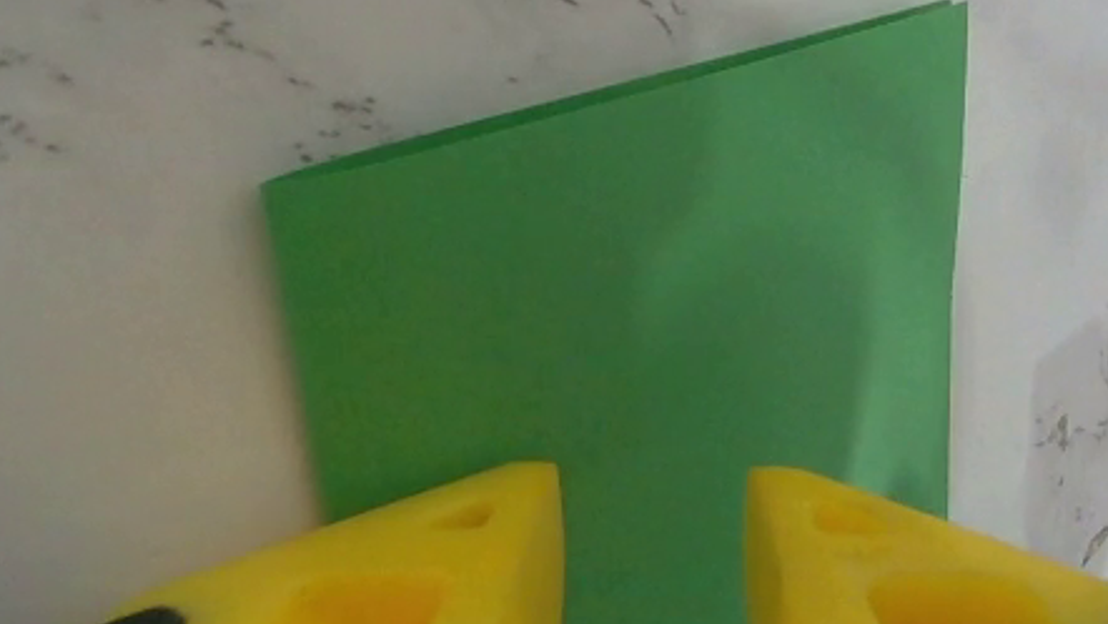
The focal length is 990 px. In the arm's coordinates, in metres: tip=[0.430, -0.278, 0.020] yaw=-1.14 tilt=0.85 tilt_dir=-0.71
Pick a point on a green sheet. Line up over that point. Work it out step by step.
Green sheet: at (665, 284)
Spot straight below the gripper: (602, 491)
Offset right in the picture ≈ 0.008 m
Offset up in the picture ≈ 0.020 m
Picture right, in the arm's axes = (cos(yaw), sin(yaw)) = (cos(-1.14), sin(-1.14)) = (0.418, -0.909)
Picture up, in the arm's axes = (-sin(yaw), cos(yaw)) = (0.909, 0.418)
Move = offset right × picture right + offset up × picture up = 0.008 × (0.418, -0.909) + 0.020 × (0.909, 0.418) = (0.022, 0.001) m
Target = tip + move = (0.430, -0.278) + (0.022, 0.001) = (0.452, -0.277) m
Length of the move = √(0.022² + 0.001²) = 0.022 m
Already lined up (within 0.02 m)? 0.022 ≥ 0.02, so no
